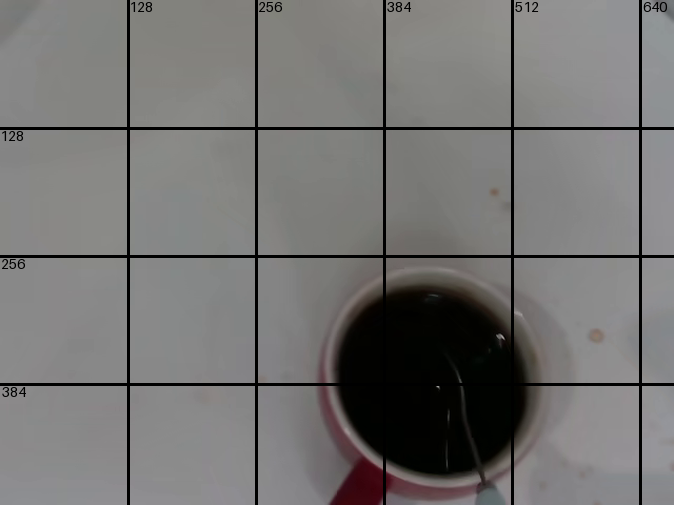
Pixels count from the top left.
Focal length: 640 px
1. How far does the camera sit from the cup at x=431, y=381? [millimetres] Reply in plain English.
The cup at x=431, y=381 sits about 281 millimeters away.
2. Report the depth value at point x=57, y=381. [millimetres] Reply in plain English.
The camera is 315 millimeters from point x=57, y=381.
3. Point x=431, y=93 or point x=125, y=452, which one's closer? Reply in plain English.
point x=125, y=452
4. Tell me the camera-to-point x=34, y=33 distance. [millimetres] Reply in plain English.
The depth is 379 millimeters.
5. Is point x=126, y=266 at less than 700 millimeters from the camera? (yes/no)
Yes
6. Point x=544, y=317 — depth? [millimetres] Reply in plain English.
It's roughly 313 millimeters from the lens.
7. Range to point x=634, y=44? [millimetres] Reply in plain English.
That's 354 millimeters.
